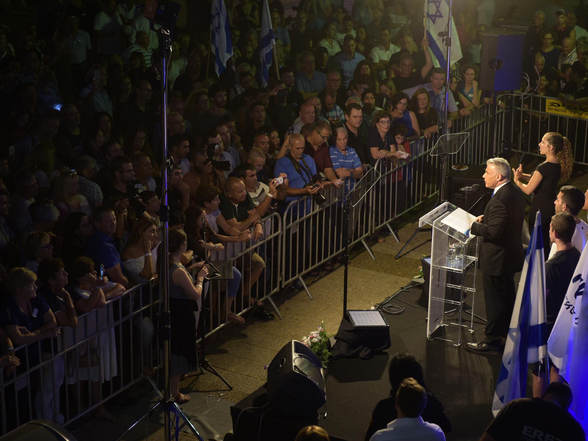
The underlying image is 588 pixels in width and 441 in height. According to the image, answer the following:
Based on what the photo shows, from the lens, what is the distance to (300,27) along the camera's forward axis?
14554mm

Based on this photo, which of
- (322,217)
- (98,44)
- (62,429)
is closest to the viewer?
(62,429)

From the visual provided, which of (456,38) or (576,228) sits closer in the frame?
(576,228)

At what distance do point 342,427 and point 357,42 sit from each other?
9.65 m

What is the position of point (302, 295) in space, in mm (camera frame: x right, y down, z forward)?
(99, 870, 9007)

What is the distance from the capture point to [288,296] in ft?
29.5

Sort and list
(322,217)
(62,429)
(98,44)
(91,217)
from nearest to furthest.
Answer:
(62,429) < (91,217) < (322,217) < (98,44)

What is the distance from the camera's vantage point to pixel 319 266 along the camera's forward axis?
971 cm

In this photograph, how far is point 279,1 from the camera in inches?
586

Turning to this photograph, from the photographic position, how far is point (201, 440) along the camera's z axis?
6067 millimetres

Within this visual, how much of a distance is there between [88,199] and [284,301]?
96.6 inches

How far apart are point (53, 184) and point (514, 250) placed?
467 cm

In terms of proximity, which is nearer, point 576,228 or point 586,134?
point 576,228

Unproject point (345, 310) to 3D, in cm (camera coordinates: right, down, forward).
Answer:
(50, 88, 756)

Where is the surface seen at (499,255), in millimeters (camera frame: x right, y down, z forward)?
(1931, 330, 7311)

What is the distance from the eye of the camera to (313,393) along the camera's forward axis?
5.90 meters

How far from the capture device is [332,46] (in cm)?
1413

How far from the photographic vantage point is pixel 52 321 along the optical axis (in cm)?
601

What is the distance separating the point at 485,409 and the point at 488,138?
739 cm

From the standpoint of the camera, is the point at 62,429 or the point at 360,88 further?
the point at 360,88

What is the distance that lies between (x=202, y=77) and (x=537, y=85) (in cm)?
582

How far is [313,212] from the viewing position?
904 cm

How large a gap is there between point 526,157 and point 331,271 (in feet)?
18.2
